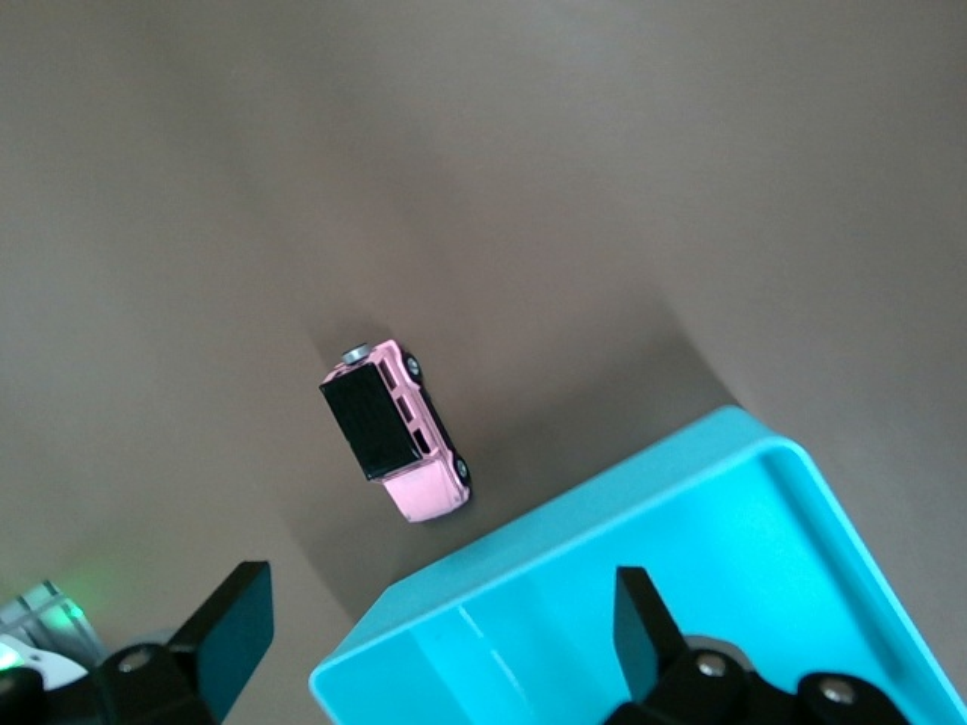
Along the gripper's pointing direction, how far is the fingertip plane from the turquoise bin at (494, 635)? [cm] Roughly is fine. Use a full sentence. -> For the fingertips to be even with the turquoise bin, the arm must advance 26 cm.
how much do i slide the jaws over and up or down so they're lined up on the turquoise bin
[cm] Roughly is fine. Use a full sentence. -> To face the turquoise bin head-on, the hand should translate 2 cm to the right and 18 cm down.
